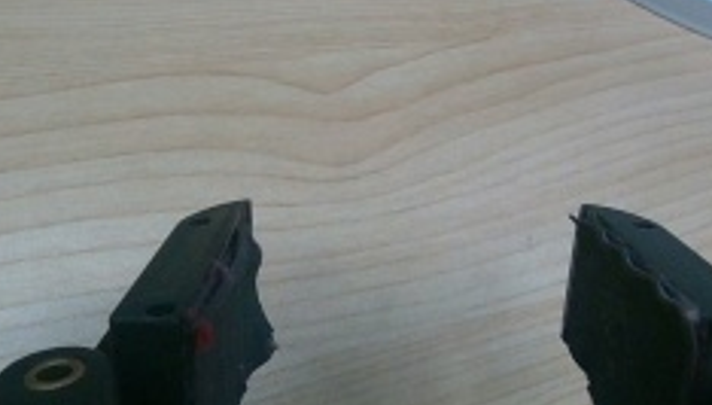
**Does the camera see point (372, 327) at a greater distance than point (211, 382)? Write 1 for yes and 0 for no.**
1

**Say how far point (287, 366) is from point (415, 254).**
It comes to 42 millimetres.

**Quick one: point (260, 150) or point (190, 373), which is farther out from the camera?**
Point (260, 150), I'd say.

